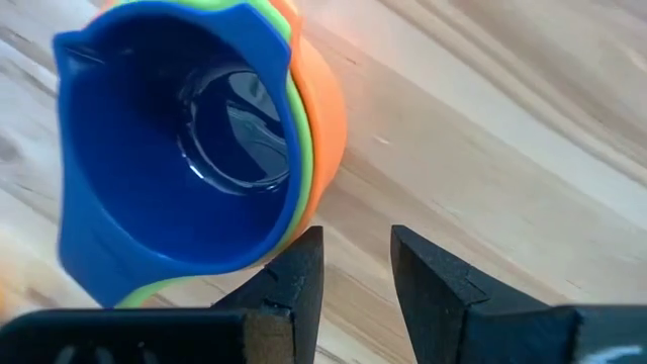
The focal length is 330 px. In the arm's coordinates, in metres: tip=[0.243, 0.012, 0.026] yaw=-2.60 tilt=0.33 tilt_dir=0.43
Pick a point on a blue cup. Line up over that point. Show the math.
Blue cup: pixel (180, 143)
Spot straight below the gripper: (382, 197)
Gap right in the image ≈ -0.078 m
Gap up in the image ≈ 0.025 m
Image right, in the arm's axes = (cos(yaw), sin(yaw)) = (cos(-2.60), sin(-2.60)) = (-0.857, -0.516)
Image up, in the arm's axes = (-sin(yaw), cos(yaw)) = (0.516, -0.857)
Move = gap right · image right + gap up · image up = -0.078 · (-0.857, -0.516) + 0.025 · (0.516, -0.857) = (0.080, 0.019) m
Target = tip + move = (0.243, 0.012) + (0.080, 0.019) = (0.323, 0.031) m
Length of the move = √(0.080² + 0.019²) = 0.082 m
Lined up before moving (within 0.02 m)? 0.082 ≥ 0.02, so no
